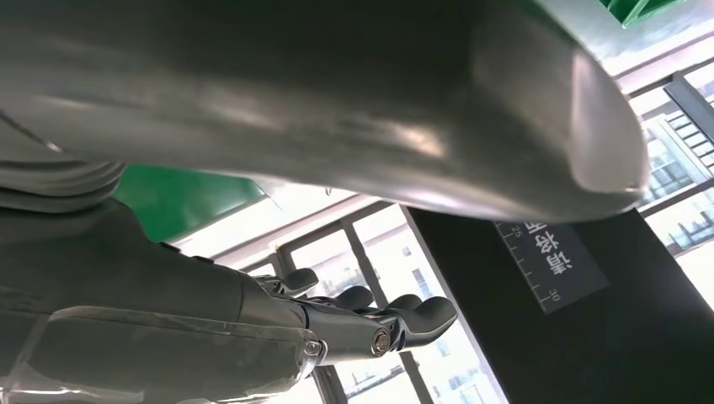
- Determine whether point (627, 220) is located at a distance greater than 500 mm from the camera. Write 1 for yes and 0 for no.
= 0
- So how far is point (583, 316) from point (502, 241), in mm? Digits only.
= 63
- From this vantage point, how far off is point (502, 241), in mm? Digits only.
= 236
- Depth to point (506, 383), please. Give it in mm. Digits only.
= 214
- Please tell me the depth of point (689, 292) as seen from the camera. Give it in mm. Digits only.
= 210
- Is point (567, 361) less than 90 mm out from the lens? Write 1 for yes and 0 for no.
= 0
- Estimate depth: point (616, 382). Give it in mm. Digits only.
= 204
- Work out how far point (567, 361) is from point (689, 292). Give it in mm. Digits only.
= 81
